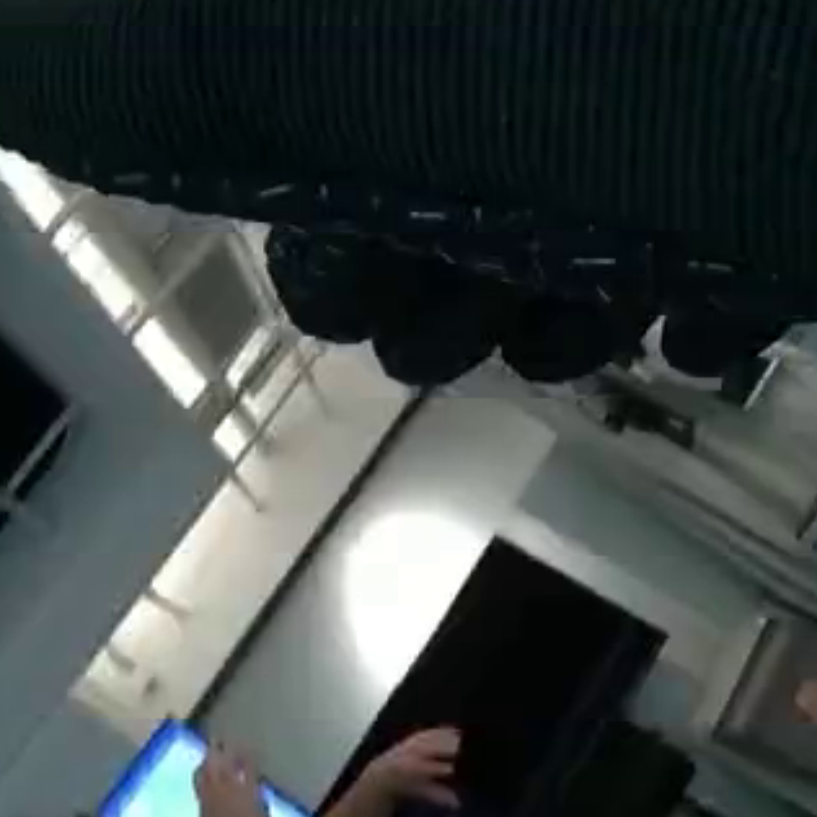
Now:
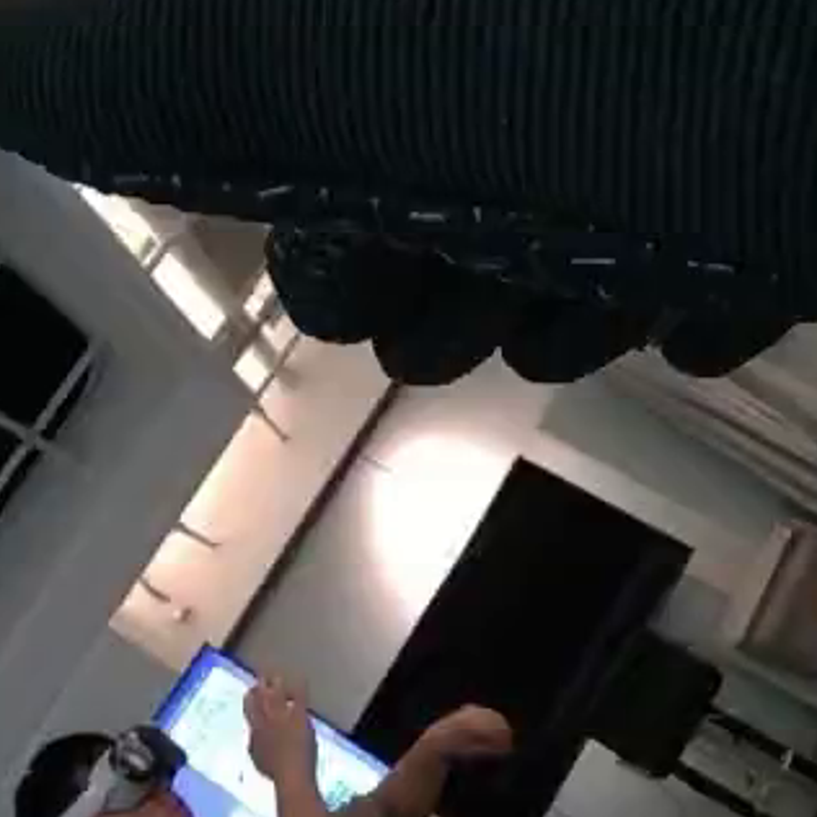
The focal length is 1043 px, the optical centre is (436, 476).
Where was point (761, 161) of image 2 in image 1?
on the gripper
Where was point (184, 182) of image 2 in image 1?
on the gripper
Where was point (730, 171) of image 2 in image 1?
on the gripper
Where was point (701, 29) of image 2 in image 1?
on the gripper
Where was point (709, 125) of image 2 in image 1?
on the gripper
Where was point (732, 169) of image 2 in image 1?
on the gripper
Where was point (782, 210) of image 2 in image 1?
on the gripper
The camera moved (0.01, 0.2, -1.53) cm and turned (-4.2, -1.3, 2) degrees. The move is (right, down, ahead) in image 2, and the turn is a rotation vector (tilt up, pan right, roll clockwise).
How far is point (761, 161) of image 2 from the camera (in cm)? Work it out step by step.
Match in image 1: it moves with the camera, so can't triangulate
Depth by eye ≈ 6.2 cm
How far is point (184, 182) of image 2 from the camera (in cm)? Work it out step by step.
Match in image 1: it moves with the camera, so can't triangulate
Depth by eye ≈ 8.0 cm
